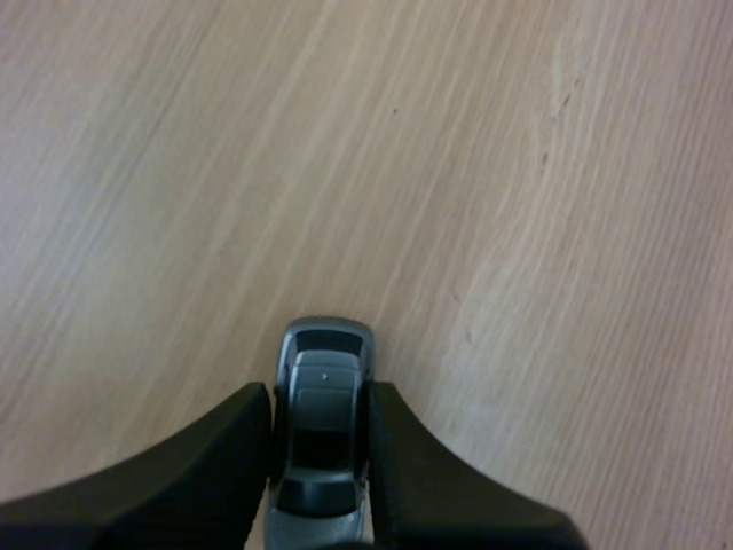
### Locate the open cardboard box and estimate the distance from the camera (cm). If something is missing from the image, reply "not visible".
not visible

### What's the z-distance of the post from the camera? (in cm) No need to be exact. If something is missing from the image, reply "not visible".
not visible

